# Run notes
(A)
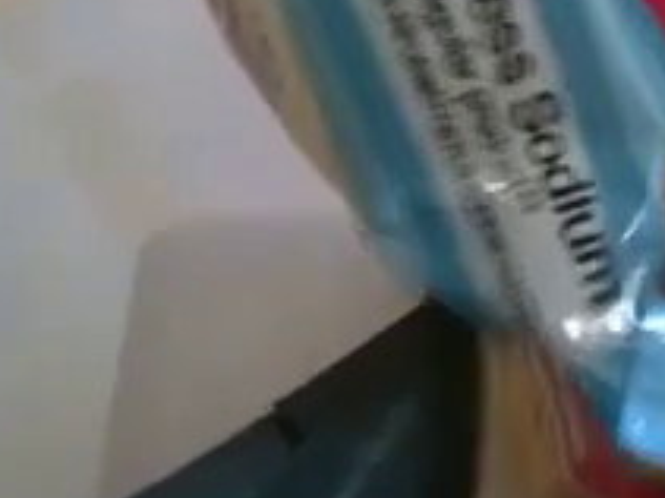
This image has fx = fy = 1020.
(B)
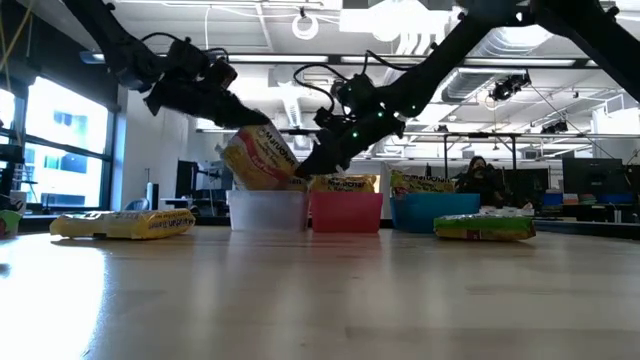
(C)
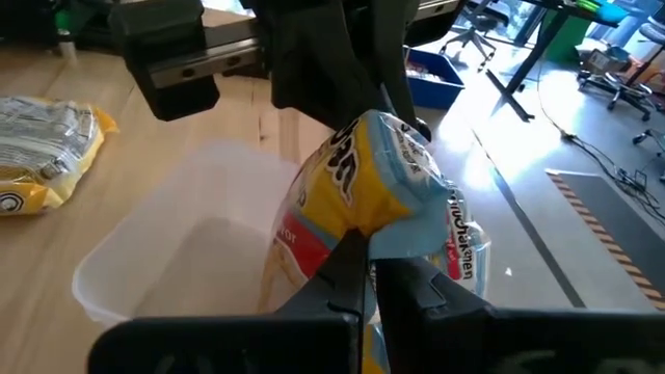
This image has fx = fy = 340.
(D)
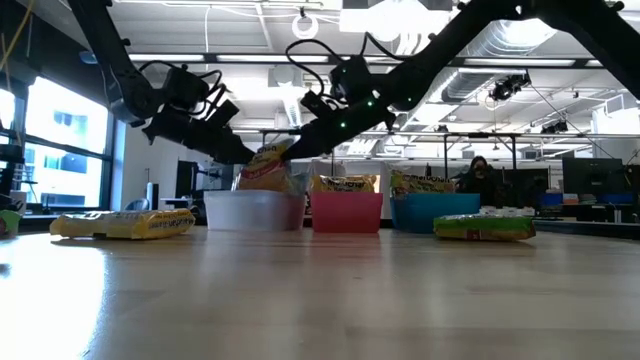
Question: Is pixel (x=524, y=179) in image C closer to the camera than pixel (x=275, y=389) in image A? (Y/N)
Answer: N

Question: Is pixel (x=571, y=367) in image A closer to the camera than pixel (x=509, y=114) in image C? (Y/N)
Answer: Y

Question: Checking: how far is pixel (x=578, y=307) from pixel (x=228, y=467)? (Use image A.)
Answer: 0.035 m

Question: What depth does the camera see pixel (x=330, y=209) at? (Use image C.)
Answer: 0.110 m

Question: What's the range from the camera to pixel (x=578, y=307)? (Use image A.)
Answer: 0.090 m

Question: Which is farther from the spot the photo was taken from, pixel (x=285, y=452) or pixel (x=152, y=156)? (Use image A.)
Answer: Pixel (x=152, y=156)

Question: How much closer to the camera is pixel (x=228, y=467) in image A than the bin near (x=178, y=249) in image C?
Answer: 0.166 m

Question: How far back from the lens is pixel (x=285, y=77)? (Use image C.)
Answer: 0.157 m

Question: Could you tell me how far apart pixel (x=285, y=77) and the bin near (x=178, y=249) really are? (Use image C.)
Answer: 0.153 m

